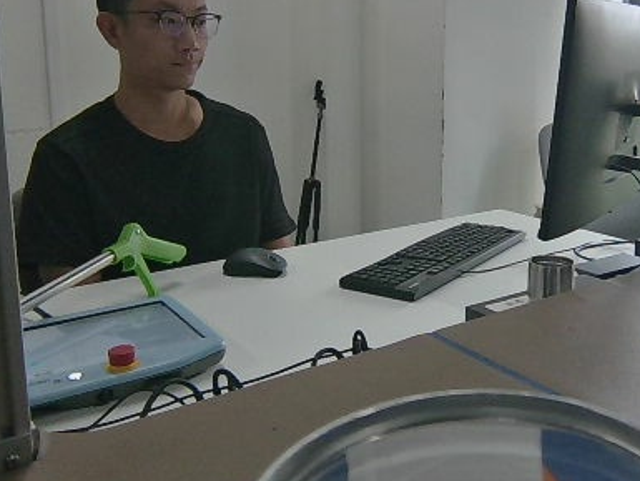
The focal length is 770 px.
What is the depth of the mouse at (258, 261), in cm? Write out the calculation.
Physical span ≈ 10.1 cm
Edge pixels: (225, 260), (286, 263)
Span in the image = √((286 − 225)² + (263 − 260)²) = 61 px
Distance from the camera = focal length × physical span / span in the image = 770 × 10.1 / 61 = 127.5 cm
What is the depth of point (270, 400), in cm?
63.0
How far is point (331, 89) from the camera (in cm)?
273.6
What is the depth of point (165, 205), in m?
1.37
